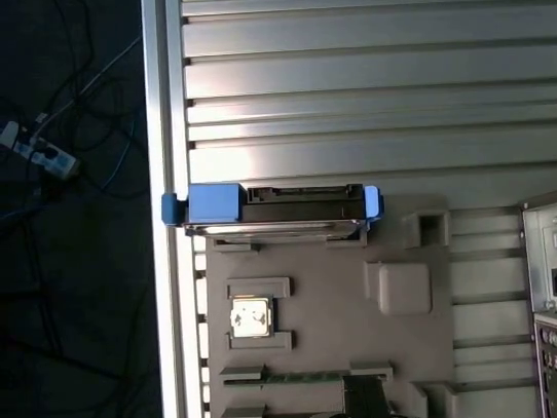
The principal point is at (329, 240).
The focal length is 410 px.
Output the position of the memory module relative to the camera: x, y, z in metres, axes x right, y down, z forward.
(-0.026, 0.118, 0.351)
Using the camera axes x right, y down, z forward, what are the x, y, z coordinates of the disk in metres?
(-0.030, -0.018, 0.217)
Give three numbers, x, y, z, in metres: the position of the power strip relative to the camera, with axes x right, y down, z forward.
(-0.833, -0.261, 1.141)
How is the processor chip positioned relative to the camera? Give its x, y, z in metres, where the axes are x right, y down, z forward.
(-0.066, 0.067, 0.348)
